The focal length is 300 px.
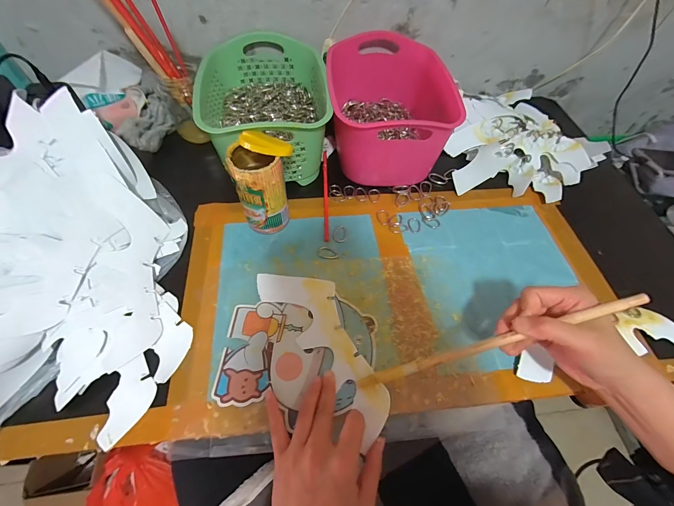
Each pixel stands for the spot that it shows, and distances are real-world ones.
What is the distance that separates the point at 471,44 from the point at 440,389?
0.625 m

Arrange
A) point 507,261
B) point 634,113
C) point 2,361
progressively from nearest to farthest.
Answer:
point 2,361 < point 507,261 < point 634,113

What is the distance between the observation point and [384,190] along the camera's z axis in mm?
506

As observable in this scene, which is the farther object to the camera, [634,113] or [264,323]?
[634,113]

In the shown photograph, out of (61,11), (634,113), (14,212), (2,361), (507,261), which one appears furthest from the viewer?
(634,113)

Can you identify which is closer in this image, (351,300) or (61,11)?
(351,300)

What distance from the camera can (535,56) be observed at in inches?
24.56

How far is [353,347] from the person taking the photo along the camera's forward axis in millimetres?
359

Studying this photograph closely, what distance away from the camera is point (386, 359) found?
0.354 meters

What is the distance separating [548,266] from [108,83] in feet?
2.598

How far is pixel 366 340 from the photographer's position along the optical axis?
365 mm

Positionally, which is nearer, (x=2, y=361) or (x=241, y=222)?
(x=2, y=361)

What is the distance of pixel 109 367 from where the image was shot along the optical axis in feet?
1.037

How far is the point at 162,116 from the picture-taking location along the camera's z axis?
52.7cm

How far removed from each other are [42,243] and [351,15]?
56.9 centimetres

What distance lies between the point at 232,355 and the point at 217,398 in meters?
0.046

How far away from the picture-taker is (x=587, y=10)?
561mm

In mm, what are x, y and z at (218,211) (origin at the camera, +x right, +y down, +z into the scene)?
(-183, -63, 464)

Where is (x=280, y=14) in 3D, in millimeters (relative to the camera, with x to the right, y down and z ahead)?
(-96, -406, 511)

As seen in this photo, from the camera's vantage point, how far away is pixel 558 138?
51.9cm

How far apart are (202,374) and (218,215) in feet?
0.762

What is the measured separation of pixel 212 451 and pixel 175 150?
0.505 metres

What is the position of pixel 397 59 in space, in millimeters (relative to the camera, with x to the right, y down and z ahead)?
(115, -367, 570)
